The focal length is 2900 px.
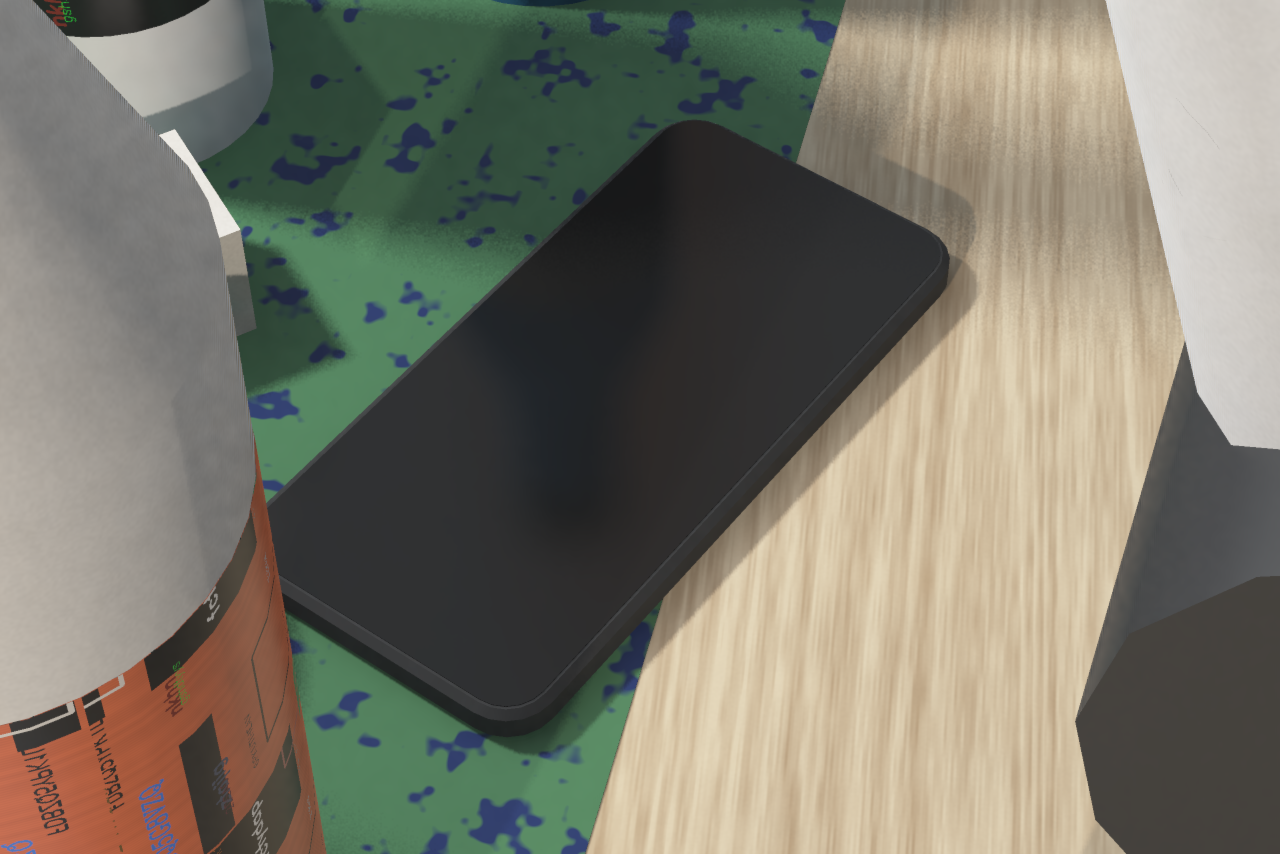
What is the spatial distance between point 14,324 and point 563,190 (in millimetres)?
307

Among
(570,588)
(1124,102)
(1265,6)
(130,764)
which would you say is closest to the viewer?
(1265,6)

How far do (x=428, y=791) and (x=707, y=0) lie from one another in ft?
0.70

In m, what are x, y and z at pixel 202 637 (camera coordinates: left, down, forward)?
(0.054, 0.026, 0.355)

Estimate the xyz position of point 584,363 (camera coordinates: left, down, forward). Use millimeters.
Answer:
(11, -12, 565)

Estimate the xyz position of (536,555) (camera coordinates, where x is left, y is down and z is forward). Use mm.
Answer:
(19, 24, 535)

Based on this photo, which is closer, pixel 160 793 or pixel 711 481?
pixel 160 793

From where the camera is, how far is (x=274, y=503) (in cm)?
54.4

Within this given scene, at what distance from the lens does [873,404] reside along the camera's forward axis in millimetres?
569

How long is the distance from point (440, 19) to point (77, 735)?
32.2 cm

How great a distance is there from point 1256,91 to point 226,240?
341 mm

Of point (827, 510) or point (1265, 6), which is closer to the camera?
point (1265, 6)

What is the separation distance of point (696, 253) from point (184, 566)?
0.25 m

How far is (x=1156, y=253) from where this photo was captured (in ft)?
1.95

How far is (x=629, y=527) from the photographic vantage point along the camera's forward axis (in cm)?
53.9

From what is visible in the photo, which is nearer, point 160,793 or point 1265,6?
point 1265,6

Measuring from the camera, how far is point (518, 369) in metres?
0.56

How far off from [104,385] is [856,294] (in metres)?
0.28

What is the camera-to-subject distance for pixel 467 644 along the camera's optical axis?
0.52 meters

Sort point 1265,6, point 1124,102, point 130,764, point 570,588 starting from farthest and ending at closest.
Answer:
point 1124,102 > point 570,588 > point 130,764 > point 1265,6

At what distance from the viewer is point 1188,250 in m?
0.28

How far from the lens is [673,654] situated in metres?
0.53

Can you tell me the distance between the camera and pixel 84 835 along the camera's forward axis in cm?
36.2
